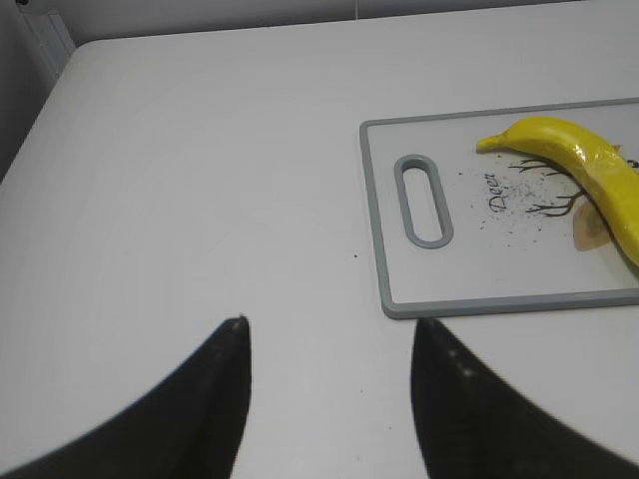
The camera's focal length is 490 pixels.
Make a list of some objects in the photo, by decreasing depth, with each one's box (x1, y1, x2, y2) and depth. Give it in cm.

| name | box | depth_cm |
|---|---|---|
| yellow banana | [476, 117, 639, 266] | 41.3 |
| white cutting board | [361, 100, 639, 318] | 39.8 |

